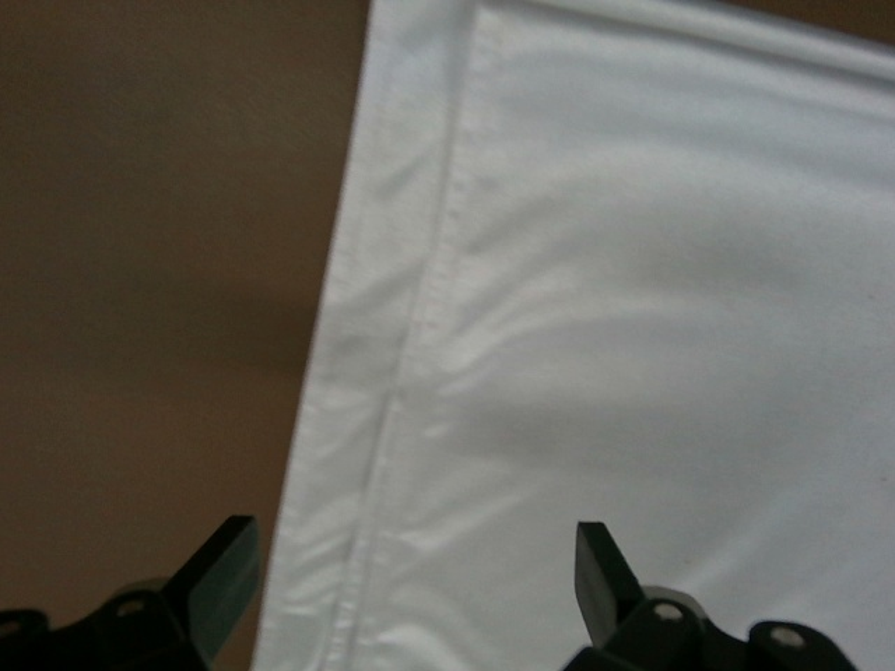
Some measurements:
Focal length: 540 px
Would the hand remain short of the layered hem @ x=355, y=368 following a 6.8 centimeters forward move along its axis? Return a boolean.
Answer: True
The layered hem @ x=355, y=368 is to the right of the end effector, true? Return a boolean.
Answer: False
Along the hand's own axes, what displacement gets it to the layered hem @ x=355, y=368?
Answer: Left 3.5 centimeters / up 4.1 centimeters / forward 9.8 centimeters
